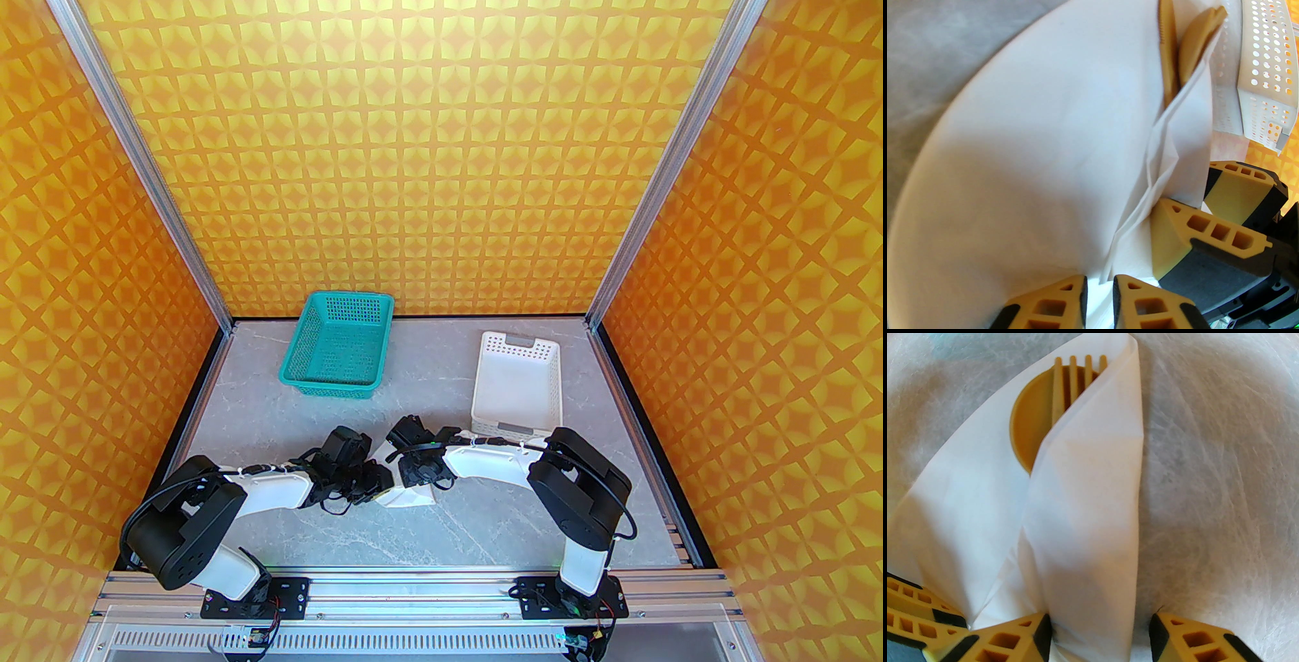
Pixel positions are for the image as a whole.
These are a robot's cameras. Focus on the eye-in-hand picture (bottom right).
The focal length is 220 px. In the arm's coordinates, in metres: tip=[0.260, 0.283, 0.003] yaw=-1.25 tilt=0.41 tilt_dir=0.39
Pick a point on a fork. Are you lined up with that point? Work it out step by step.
Fork: pixel (1080, 371)
Going straight down, the gripper lands at: (1100, 616)
Offset right in the picture ≈ -0.006 m
Offset up in the picture ≈ 0.105 m
Picture right, in the arm's axes = (cos(yaw), sin(yaw)) = (cos(-1.25), sin(-1.25)) = (0.315, -0.949)
Picture up, in the arm's axes = (-sin(yaw), cos(yaw)) = (0.949, 0.315)
Move = offset right · picture right + offset up · picture up = -0.006 · (0.315, -0.949) + 0.105 · (0.949, 0.315) = (0.098, 0.039) m
New position = tip + move = (0.260, 0.283) + (0.098, 0.039) = (0.358, 0.322) m
Length of the move = √(0.098² + 0.039²) = 0.105 m
Lined up (within 0.02 m)? 0.105 ≥ 0.02, so no
